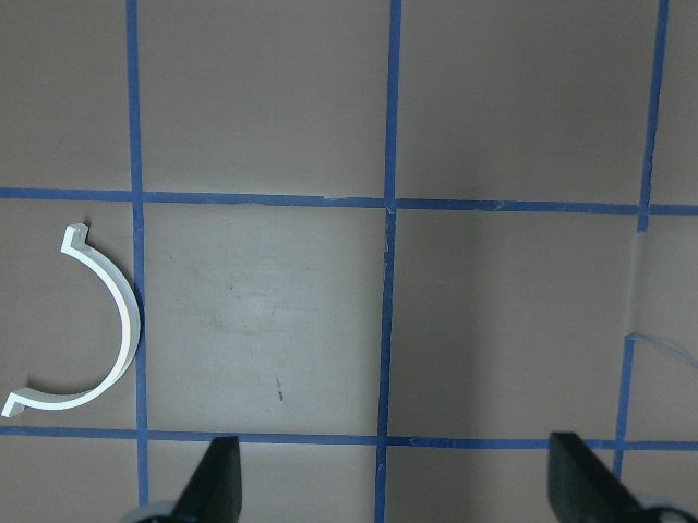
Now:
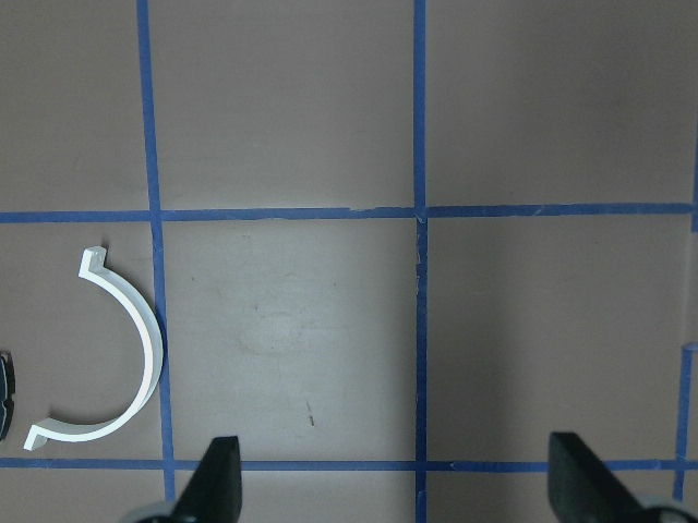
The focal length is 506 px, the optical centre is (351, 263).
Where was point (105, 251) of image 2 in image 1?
[87, 228]
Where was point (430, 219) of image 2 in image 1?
[398, 210]
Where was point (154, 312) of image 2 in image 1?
[133, 288]
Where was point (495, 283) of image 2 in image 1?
[457, 272]
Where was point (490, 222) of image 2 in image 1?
[454, 215]
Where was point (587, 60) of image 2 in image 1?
[549, 68]
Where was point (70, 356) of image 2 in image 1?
[49, 329]
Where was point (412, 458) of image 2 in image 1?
[374, 433]
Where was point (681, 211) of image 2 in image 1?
[628, 212]
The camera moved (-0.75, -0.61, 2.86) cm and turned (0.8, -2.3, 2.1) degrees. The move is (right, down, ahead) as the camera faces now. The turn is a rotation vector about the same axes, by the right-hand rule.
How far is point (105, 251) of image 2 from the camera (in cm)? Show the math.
Same point in image 1: (87, 228)
Lens distortion: small
With the camera's turn undone = (87, 228) rotated by (-0.8, 2.3, -2.1) degrees = (112, 245)
Disparity in x = 112 − 105 = 7 px, too small to triangulate
Depth ≈ 46.2 cm
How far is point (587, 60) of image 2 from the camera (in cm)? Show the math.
Same point in image 1: (549, 68)
Lens distortion: small
With the camera's turn undone = (549, 68) rotated by (-0.8, 2.3, -2.1) degrees = (564, 65)
Disparity in x = 564 − 587 = -23 px
Pixels from centre = 564 − 351 = 213 px
Depth = (focal length × move right − pixels from centre × move ahead) / disparity = (506 × (-0.75) − 213 × 2.86) / (-23) = (-379.5 − 609.18) / (-23) = -988.68 / (-23) = 43.0 cm
